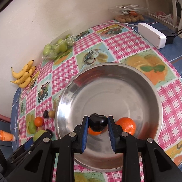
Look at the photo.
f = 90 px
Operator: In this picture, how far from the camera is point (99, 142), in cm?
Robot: 16.2 centimeters
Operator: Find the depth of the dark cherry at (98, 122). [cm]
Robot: 10.7 centimeters
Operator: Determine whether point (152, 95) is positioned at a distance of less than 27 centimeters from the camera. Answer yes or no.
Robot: Yes
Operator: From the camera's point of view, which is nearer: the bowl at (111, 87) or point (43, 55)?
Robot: The bowl at (111, 87)
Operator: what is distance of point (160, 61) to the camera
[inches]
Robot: 6.4 inches
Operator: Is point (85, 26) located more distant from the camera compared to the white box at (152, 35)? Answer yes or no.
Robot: Yes
